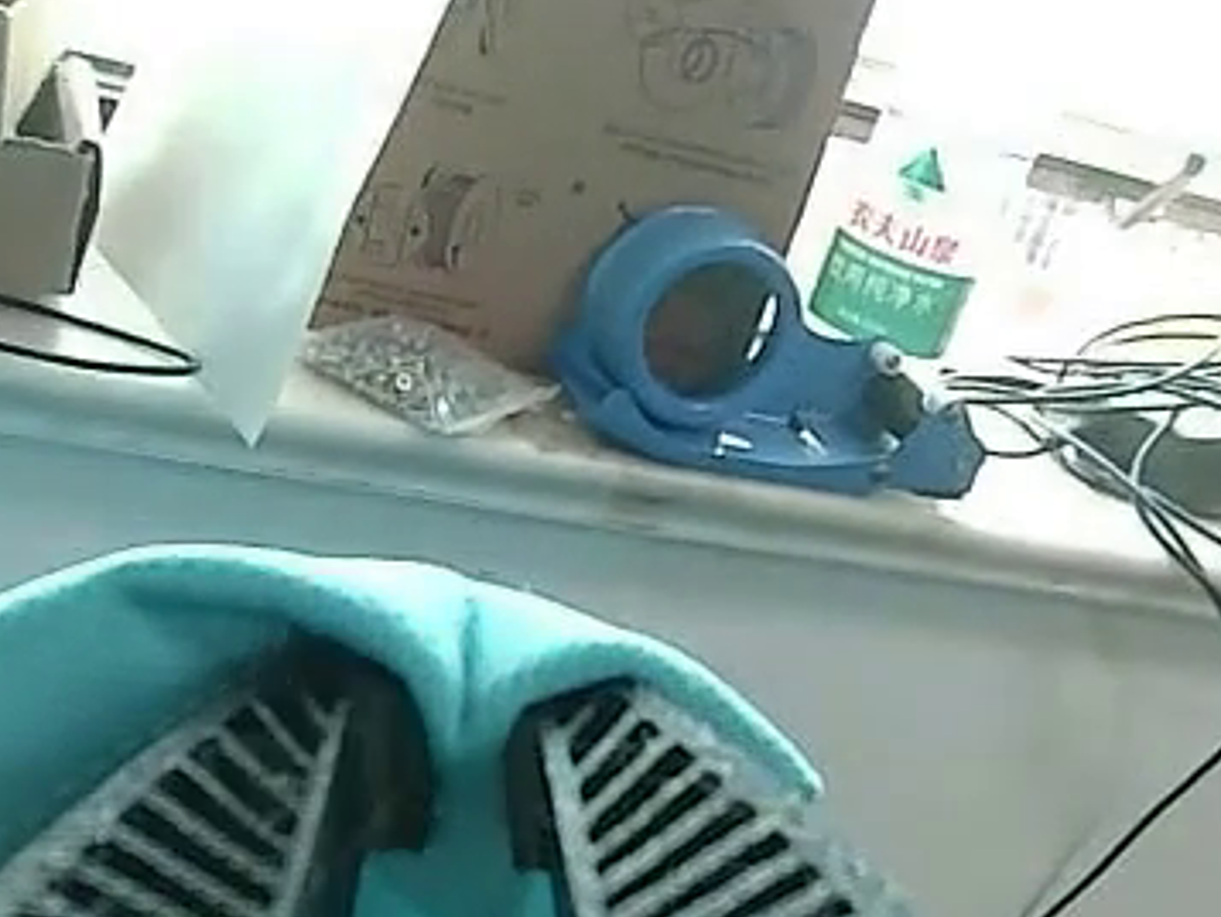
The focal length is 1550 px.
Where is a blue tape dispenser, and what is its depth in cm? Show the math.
Location: (819, 412)
Edges: (592, 263), (865, 491)
Size in the image = sqrt((865 - 592)^2 + (491 - 263)^2) = 356 px
Real size: about 11.5 cm
Distance from the camera = focal length * real size / size in the image = 1550 * 11.5 / 356 = 50.1 cm
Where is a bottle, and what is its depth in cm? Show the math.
Location: (894, 282)
Edges: (875, 337), (938, 156)
Size in the image = sqrt((938 - 875)^2 + (337 - 156)^2) = 192 px
Real size: about 6.7 cm
Distance from the camera = focal length * real size / size in the image = 1550 * 6.7 / 192 = 54.1 cm
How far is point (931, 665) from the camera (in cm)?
53.4
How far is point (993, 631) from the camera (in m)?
0.534
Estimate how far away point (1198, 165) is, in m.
0.832
